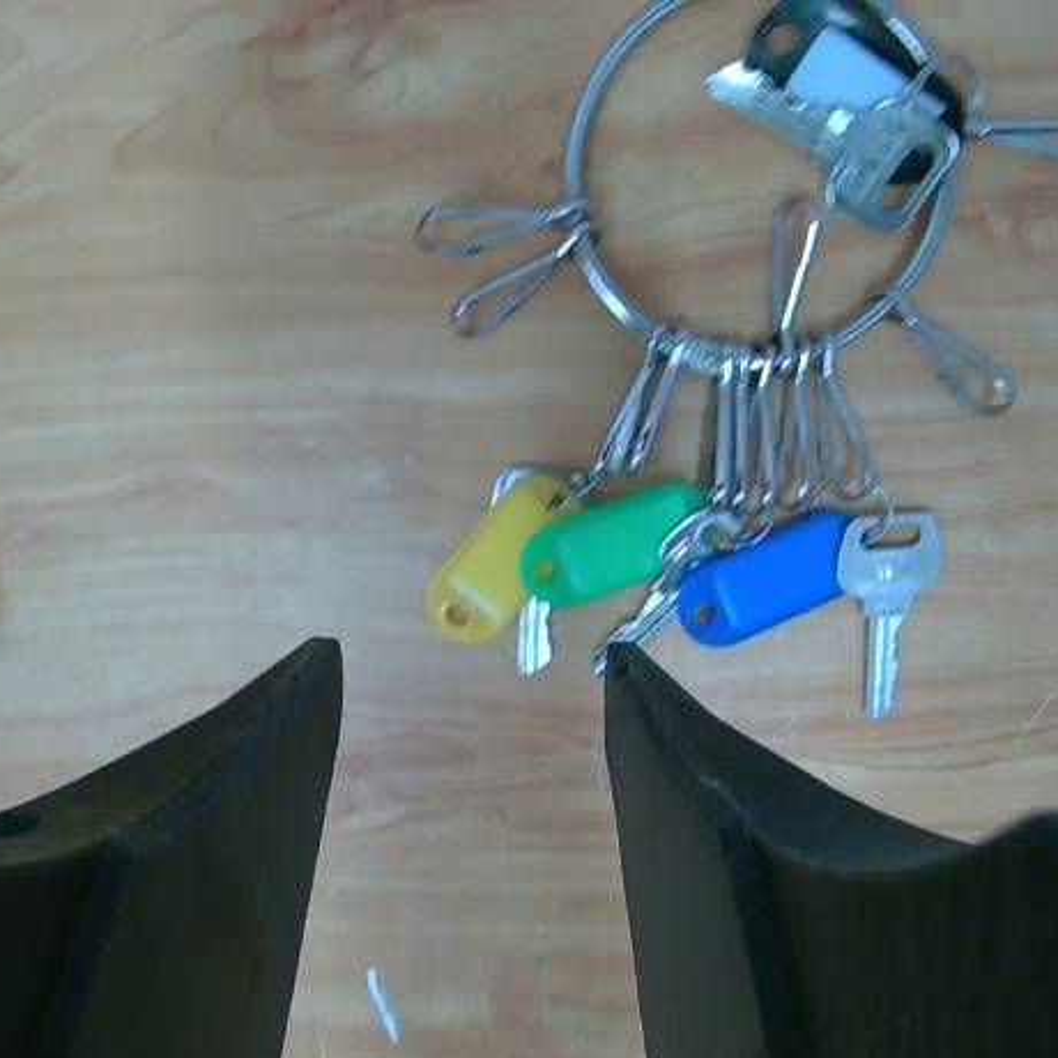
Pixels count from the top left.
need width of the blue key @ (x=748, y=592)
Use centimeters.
2.0cm

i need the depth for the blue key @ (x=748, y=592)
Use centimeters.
21.3cm

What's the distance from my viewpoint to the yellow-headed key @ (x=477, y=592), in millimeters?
226mm

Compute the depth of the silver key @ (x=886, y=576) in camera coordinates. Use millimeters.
214mm

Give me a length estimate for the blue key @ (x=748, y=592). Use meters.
0.041m

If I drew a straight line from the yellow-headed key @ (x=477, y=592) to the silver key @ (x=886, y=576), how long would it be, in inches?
3.9in

